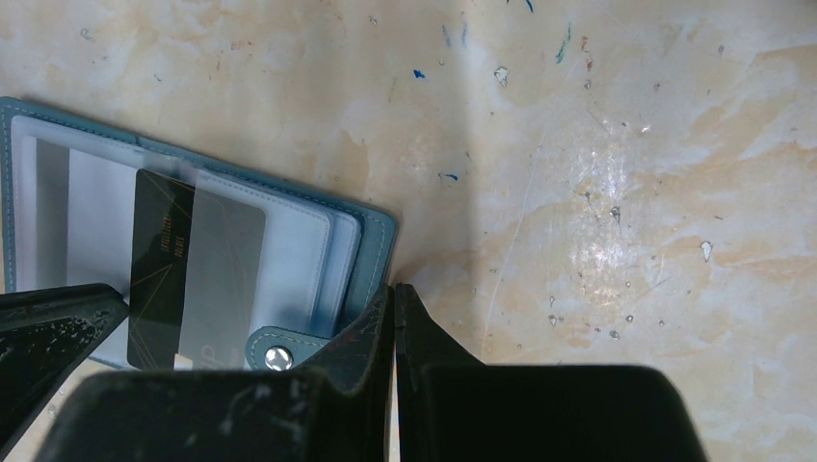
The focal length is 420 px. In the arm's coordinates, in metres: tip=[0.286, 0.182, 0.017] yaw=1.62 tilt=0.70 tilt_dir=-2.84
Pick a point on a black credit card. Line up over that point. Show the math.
Black credit card: at (163, 202)
Spot straight below the gripper: (399, 288)
Offset right in the picture: about -0.086 m
Offset up in the picture: about 0.030 m
Picture right, in the arm's axes = (cos(yaw), sin(yaw)) = (cos(1.62), sin(1.62)) = (-0.049, 0.999)
Picture up, in the arm's axes = (-sin(yaw), cos(yaw)) = (-0.999, -0.049)
Move = offset right * picture right + offset up * picture up = -0.086 * (-0.049, 0.999) + 0.030 * (-0.999, -0.049) = (-0.026, -0.087) m
New position = tip + move = (0.286, 0.182) + (-0.026, -0.087) = (0.260, 0.095) m
Length of the move = sqrt((-0.026)^2 + (-0.087)^2) = 0.091 m
Lined up to begin with (within 0.02 m)? 0.091 >= 0.02, so no
